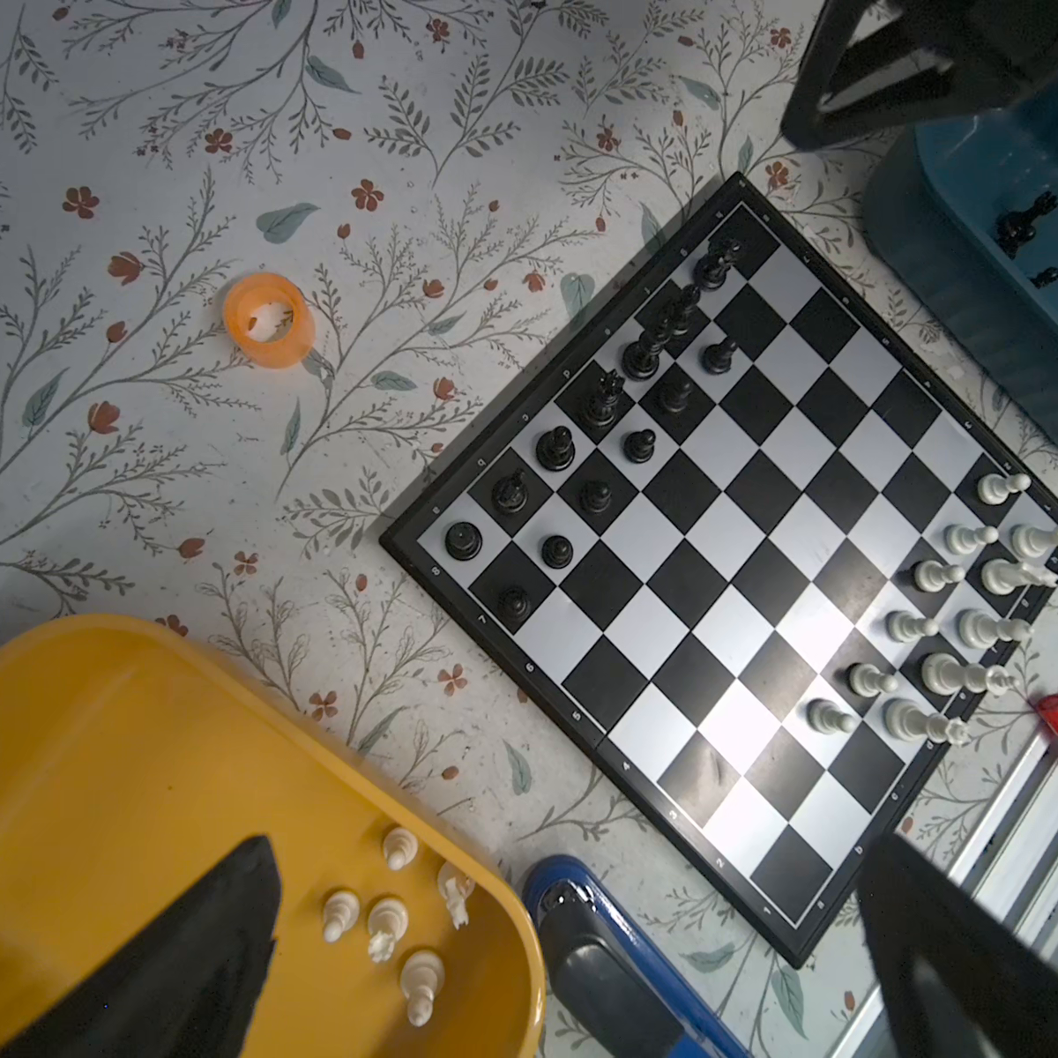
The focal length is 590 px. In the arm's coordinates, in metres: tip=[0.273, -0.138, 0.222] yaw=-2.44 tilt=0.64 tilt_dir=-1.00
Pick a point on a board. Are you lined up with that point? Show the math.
Board: pixel (729, 585)
Spot straight below the gripper: (521, 711)
Gap right in the picture ≈ 0.106 m
Gap up in the picture ≈ 0.059 m
Picture right, in the arm's axes = (cos(yaw), sin(yaw)) = (cos(-2.44), sin(-2.44)) = (-0.764, -0.645)
Picture up, in the arm's axes = (-sin(yaw), cos(yaw)) = (0.645, -0.764)
Move = gap right × picture right + gap up × picture up = 0.106 × (-0.764, -0.645) + 0.059 × (0.645, -0.764) = (-0.043, -0.113) m
New position = tip + move = (0.273, -0.138) + (-0.043, -0.113) = (0.230, -0.251) m
Length of the move = √((-0.043)² + (-0.113)²) = 0.121 m
Lined up (within 0.02 m)? 0.121 ≥ 0.02, so no
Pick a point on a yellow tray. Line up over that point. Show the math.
Yellow tray: pixel (100, 762)
Spot straight below the gripper: (521, 711)
Gap right in the picture ≈ -0.191 m
Gap up in the picture ≈ -0.017 m
Picture right, in the arm's axes = (cos(yaw), sin(yaw)) = (cos(-2.44), sin(-2.44)) = (-0.764, -0.645)
Picture up, in the arm's axes = (-sin(yaw), cos(yaw)) = (0.645, -0.764)
Move = gap right × picture right + gap up × picture up = -0.191 × (-0.764, -0.645) + (-0.017) × (0.645, -0.764) = (0.135, 0.136) m
New position = tip + move = (0.273, -0.138) + (0.135, 0.136) = (0.408, -0.002) m
Length of the move = √(0.135² + 0.136²) = 0.192 m
Lined up before the move (within 0.02 m)? 0.192 ≥ 0.02, so no
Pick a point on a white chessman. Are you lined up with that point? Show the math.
White chessman: pixel (1029, 541)
Spot straight below the gripper: (521, 711)
Gap right in the picture ≈ 0.279 m
Gap up in the picture ≈ 0.082 m
Picture right, in the arm's axes = (cos(yaw), sin(yaw)) = (cos(-2.44), sin(-2.44)) = (-0.764, -0.645)
Picture up, in the arm's axes = (-sin(yaw), cos(yaw)) = (0.645, -0.764)
Move = gap right × picture right + gap up × picture up = 0.279 × (-0.764, -0.645) + 0.082 × (0.645, -0.764) = (-0.160, -0.243) m
New position = tip + move = (0.273, -0.138) + (-0.160, -0.243) = (0.113, -0.381) m
Length of the move = √((-0.160)² + (-0.243)²) = 0.291 m
Lined up (within 0.02 m)? 0.291 ≥ 0.02, so no
